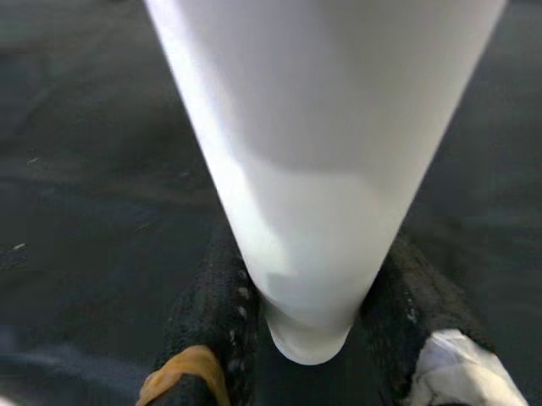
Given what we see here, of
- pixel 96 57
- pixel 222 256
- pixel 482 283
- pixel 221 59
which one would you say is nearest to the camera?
pixel 221 59

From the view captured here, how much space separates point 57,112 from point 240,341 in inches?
8.59

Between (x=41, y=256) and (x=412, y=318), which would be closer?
(x=412, y=318)

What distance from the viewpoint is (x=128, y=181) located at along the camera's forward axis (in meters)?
0.174

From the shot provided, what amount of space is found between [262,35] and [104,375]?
12.7 centimetres

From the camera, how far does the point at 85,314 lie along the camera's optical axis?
0.133m

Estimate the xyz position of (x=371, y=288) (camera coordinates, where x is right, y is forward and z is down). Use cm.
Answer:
(2.1, 7.2, 1.8)

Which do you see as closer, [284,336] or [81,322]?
[284,336]

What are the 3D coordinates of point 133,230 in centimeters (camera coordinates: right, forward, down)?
(-6.2, 15.5, 1.4)

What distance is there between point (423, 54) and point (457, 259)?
10.7cm

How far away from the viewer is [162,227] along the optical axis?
0.154m

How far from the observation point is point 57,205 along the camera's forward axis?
0.171m

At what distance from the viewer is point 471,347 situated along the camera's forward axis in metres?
0.056

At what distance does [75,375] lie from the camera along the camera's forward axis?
12.2 centimetres

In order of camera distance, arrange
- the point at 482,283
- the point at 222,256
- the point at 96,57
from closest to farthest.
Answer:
the point at 222,256 < the point at 482,283 < the point at 96,57

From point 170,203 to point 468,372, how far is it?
13.6 centimetres

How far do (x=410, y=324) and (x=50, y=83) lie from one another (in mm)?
269

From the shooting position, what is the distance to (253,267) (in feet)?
0.210

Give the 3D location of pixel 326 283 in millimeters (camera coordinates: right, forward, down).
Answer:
(10, 62, 15)

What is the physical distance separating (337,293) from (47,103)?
23.8 cm

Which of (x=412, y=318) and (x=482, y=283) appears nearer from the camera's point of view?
(x=412, y=318)

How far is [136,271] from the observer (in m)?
0.142

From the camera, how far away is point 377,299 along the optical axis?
0.070 meters
